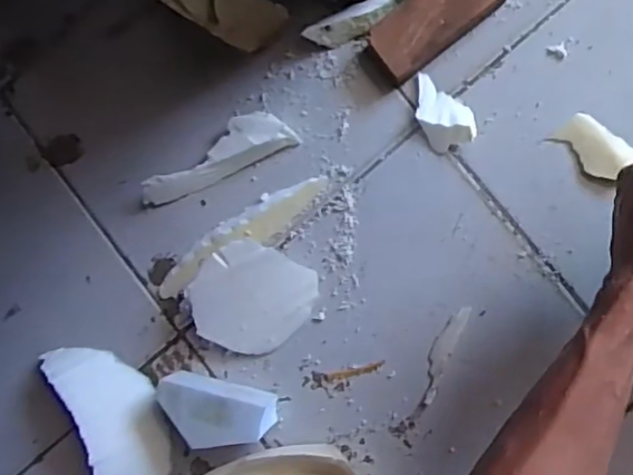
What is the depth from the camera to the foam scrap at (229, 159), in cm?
59.1
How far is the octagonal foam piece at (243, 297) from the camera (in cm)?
58.3
